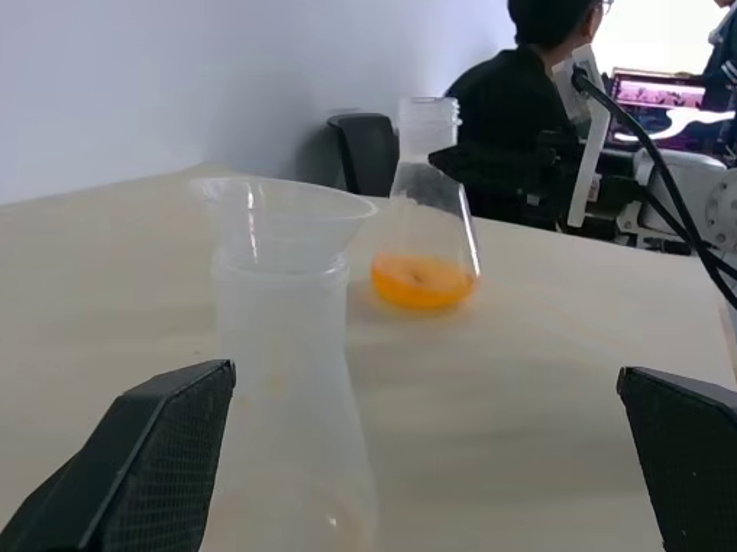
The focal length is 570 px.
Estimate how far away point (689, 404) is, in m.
0.079
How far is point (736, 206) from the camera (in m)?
0.335
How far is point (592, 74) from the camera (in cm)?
34.3
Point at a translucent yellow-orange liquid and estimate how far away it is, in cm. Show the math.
Pixel: (409, 280)
Edge pixels: (372, 279), (474, 286)
Size in the image = sqrt((474 - 372)**2 + (286 - 279)**2) = 102 px
Physical size ~ 8.3 cm
Depth = focal length * physical size / size in the image = 570 * 8.3 / 102 = 46.4 cm
